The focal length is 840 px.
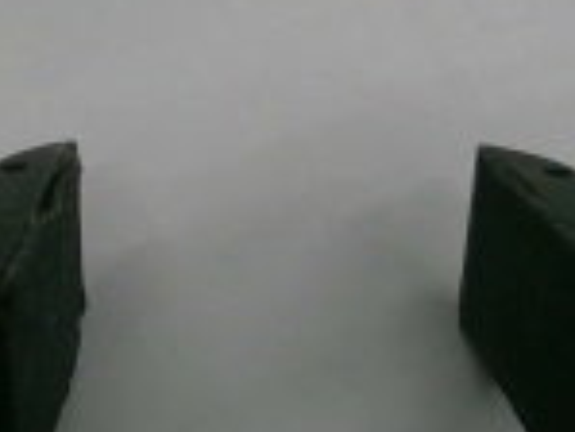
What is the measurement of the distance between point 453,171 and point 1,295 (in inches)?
3.07

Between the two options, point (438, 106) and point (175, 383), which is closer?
point (175, 383)

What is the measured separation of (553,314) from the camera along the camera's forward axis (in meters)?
0.080

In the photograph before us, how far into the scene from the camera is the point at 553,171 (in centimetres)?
9.2

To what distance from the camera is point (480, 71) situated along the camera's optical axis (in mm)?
135

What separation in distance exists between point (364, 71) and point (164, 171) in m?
0.036

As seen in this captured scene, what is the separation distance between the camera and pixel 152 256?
11.5 centimetres

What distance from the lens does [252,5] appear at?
0.452 ft

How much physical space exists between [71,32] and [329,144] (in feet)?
0.150

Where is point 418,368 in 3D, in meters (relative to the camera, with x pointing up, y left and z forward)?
(-0.019, -0.016, 0.112)

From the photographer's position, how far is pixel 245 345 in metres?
0.111

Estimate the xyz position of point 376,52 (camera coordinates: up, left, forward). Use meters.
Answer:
(0.026, -0.014, 0.135)

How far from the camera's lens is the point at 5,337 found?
0.066 metres

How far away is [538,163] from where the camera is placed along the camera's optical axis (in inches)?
3.65

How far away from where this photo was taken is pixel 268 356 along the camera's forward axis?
0.111 m

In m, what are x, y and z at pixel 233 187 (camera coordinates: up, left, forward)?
(0.004, 0.008, 0.122)

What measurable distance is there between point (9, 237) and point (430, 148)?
7.2cm

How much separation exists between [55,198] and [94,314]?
3.1 centimetres
